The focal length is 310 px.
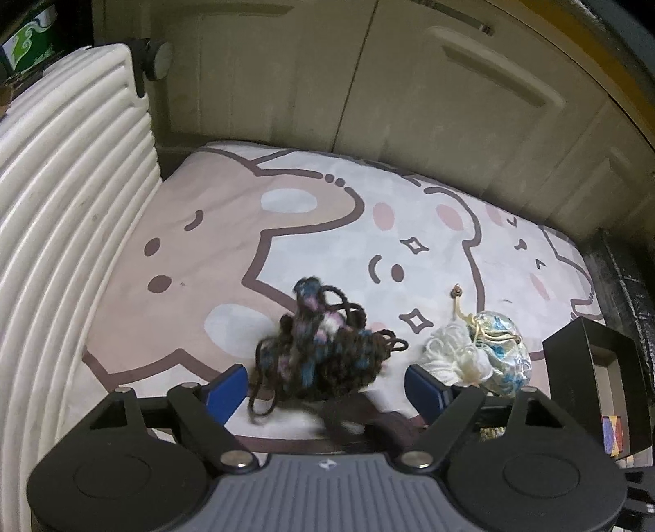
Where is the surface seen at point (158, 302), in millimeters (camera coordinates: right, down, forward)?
(-152, 4, 248)

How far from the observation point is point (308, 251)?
307 millimetres

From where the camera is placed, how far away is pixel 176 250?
28.0 cm

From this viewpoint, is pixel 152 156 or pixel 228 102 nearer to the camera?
pixel 152 156

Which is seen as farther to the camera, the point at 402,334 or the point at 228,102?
the point at 228,102

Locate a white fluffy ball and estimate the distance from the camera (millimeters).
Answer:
[454,355], 233 millimeters

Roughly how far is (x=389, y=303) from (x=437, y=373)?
89 millimetres

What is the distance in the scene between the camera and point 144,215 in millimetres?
298

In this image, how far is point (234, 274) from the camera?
0.909 feet

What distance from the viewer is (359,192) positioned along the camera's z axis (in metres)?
0.370

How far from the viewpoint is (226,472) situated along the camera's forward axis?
0.057m

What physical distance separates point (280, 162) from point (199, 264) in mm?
183

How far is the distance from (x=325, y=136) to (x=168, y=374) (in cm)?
35.8

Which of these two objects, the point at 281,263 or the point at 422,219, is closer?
the point at 281,263

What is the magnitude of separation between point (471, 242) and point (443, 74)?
0.227 meters

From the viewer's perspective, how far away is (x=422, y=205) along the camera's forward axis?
1.255ft

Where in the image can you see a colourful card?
(611,433)

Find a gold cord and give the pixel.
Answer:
(498, 337)

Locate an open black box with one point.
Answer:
(589, 360)

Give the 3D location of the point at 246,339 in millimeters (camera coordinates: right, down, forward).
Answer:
(-66, 35, 247)

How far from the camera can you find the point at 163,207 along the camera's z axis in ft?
1.009
